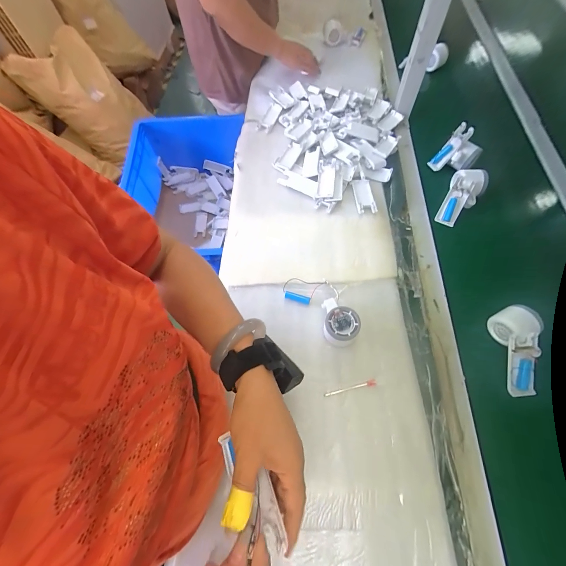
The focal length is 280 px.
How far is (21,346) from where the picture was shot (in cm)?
15.1

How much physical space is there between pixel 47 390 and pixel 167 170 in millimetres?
1028

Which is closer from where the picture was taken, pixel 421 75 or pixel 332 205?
pixel 332 205

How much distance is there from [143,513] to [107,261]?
17.7 cm

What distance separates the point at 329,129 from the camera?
708 millimetres

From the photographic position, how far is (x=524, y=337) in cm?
45.4

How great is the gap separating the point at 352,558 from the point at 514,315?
0.443 meters

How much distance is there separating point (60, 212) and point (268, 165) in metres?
0.583

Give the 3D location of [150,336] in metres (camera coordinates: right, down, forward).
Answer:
(-0.105, 0.043, 0.221)

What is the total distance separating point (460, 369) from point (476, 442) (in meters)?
0.112

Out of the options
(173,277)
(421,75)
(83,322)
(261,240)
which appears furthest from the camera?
(421,75)

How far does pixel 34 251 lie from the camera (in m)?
0.161

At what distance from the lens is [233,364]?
0.892ft

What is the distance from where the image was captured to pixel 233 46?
2.399 ft

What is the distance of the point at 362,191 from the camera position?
651 millimetres

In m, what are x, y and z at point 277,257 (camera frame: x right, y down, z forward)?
(-0.011, -0.055, 0.587)

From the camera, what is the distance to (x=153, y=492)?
0.652 feet

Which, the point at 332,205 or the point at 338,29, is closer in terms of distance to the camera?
the point at 332,205

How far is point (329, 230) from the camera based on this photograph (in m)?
0.605

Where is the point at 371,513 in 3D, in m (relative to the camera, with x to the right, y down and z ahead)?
(0.123, 0.319, 0.383)

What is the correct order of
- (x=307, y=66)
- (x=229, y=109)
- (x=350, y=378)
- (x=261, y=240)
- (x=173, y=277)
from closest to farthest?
(x=173, y=277), (x=350, y=378), (x=261, y=240), (x=307, y=66), (x=229, y=109)

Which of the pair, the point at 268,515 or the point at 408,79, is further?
the point at 408,79

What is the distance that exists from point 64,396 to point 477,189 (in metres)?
0.766
